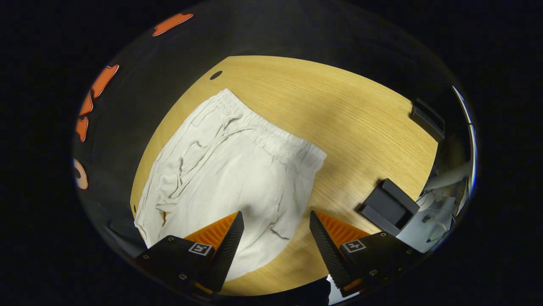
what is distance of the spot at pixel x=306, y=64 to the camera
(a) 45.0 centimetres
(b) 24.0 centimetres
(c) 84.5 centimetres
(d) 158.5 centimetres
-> b
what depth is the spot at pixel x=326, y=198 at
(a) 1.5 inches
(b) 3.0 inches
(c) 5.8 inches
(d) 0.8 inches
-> c
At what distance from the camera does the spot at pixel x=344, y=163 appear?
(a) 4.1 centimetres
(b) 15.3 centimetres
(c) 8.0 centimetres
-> b
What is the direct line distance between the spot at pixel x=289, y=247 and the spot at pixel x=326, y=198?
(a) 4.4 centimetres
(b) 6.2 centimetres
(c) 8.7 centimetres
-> c
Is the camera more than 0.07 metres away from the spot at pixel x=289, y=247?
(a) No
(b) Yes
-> b
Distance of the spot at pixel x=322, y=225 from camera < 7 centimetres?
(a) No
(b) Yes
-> a
